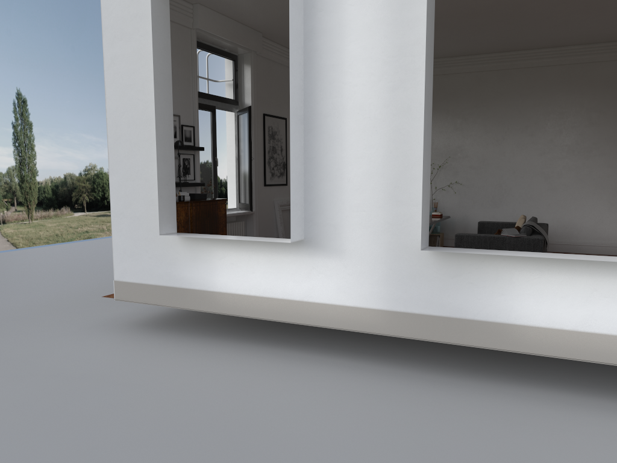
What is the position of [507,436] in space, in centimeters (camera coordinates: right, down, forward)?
(148, 144, 398)

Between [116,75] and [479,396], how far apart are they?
527cm

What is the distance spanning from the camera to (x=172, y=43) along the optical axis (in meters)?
7.44

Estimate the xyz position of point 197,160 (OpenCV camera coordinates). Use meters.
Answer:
(-1.67, -1.25, 8.03)

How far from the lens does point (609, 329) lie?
437cm

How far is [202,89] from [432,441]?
6.62 metres

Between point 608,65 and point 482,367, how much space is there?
24.8ft

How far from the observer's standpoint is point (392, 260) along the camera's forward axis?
509 centimetres

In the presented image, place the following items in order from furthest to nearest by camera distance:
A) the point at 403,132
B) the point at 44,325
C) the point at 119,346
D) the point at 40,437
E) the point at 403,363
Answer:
the point at 44,325, the point at 119,346, the point at 403,363, the point at 403,132, the point at 40,437

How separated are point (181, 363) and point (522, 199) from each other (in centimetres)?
811

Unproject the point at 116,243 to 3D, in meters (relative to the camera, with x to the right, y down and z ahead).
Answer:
(-2.37, 0.01, 6.60)

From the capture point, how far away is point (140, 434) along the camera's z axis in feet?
13.2

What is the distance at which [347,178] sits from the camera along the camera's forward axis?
520 cm

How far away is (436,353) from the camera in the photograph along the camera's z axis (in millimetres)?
5840

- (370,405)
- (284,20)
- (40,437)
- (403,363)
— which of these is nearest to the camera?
(40,437)

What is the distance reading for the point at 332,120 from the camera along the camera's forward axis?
17.0ft

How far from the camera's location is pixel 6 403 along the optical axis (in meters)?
4.59

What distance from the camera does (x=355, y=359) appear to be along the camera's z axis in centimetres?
567

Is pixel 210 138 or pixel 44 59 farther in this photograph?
pixel 44 59

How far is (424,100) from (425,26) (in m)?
0.75

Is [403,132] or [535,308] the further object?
[403,132]

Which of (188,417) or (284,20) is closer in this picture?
(188,417)

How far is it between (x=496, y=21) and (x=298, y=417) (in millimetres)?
7297
